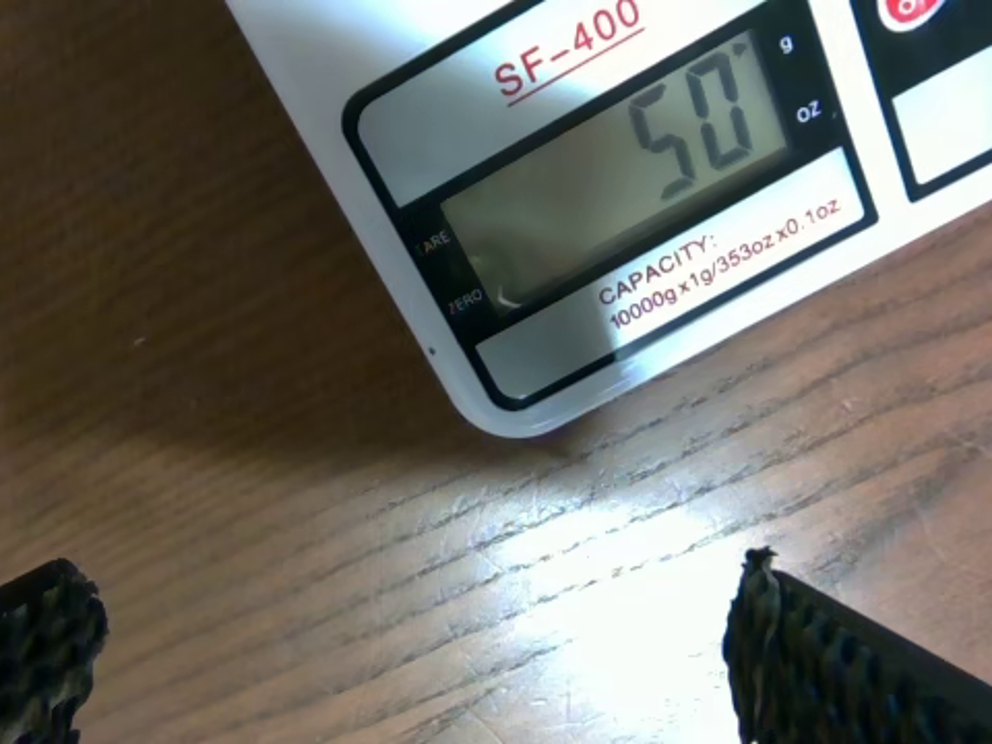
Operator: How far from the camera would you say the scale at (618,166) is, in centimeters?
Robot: 10.2
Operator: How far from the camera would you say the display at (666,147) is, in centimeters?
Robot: 10.2
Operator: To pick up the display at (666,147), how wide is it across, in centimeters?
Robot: 1.9
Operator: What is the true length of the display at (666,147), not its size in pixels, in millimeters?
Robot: 51
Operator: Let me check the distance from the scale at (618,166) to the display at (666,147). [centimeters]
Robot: 0.8
